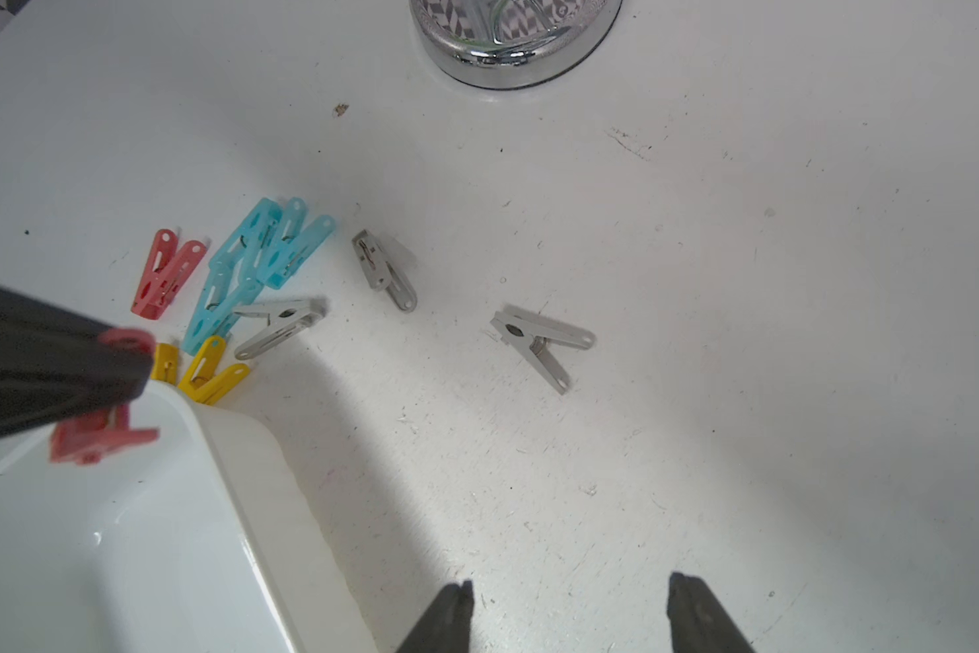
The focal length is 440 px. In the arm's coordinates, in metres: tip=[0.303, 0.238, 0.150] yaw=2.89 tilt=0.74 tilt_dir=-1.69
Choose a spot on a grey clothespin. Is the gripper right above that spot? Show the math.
Grey clothespin: pixel (530, 335)
Going straight down, the gripper lands at: (573, 521)
Error right in the image ≈ -0.023 m
Error up in the image ≈ 0.092 m
Image right, in the arm's axes = (cos(yaw), sin(yaw)) = (cos(2.89), sin(2.89)) = (-0.969, 0.249)
Image up, in the arm's axes = (-sin(yaw), cos(yaw)) = (-0.249, -0.969)
Move = error right * image right + error up * image up = -0.023 * (-0.969, 0.249) + 0.092 * (-0.249, -0.969) = (-0.001, -0.095) m
New position = tip + move = (0.303, 0.238) + (-0.001, -0.095) = (0.302, 0.143) m
Length of the move = sqrt((-0.001)^2 + (-0.095)^2) = 0.095 m
Lined up (within 0.02 m)? 0.095 >= 0.02, so no
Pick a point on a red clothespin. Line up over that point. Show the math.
Red clothespin: pixel (168, 269)
Going straight down, the gripper lands at: (573, 521)
Error right in the image ≈ -0.263 m
Error up in the image ≈ 0.140 m
Image right, in the arm's axes = (cos(yaw), sin(yaw)) = (cos(2.89), sin(2.89)) = (-0.969, 0.249)
Image up, in the arm's axes = (-sin(yaw), cos(yaw)) = (-0.249, -0.969)
Move = error right * image right + error up * image up = -0.263 * (-0.969, 0.249) + 0.140 * (-0.249, -0.969) = (0.220, -0.201) m
New position = tip + move = (0.303, 0.238) + (0.220, -0.201) = (0.523, 0.037) m
Length of the move = sqrt(0.220^2 + (-0.201)^2) = 0.298 m
Already lined up (within 0.02 m)? 0.298 >= 0.02, so no
